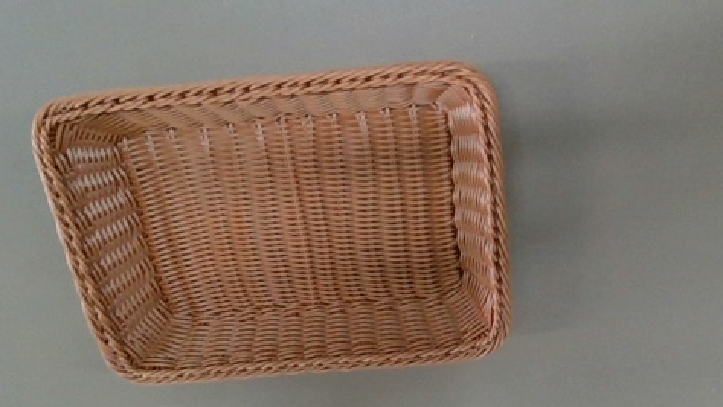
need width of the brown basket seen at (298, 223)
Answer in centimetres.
23.9cm
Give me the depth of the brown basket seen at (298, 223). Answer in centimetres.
51.1cm
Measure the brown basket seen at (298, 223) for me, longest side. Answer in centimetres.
34.2cm
